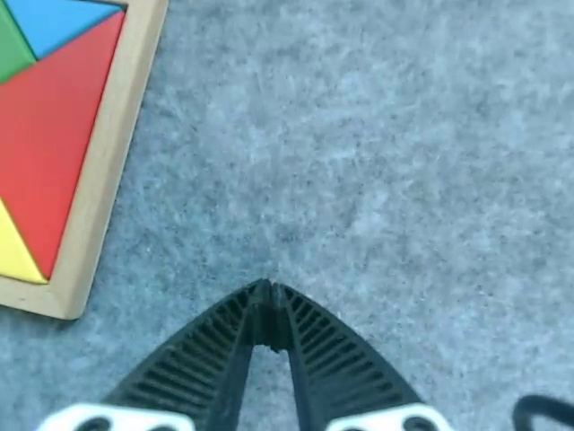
Checking: how far is the fuzzy grey worktop @ (404,134) from my camera right now (centimetres)? Round it. Leave out the unit.
Answer: 14
How far back from the lens is point (430,103) (centimetres)? Round it. Leave out the unit.
Answer: 14
From the camera, how far is point (465,166) (centimetres)? Round it. Leave out the unit.
Answer: 14
distance from camera to point (442,168) (centimetres)? Round it. Leave out the unit.
Answer: 14
What's the camera's distance to point (426,398) (centimetres)? Round it. Leave out the unit.
Answer: 13
Please tell me the depth of point (540,82) as seen from the camera. In centimetres, please. Round it. Leave out the unit.
Answer: 14
From point (465,166), how far is the fuzzy grey worktop @ (404,134) (centimetres)? Round it. Leave out the unit.
Answer: 2
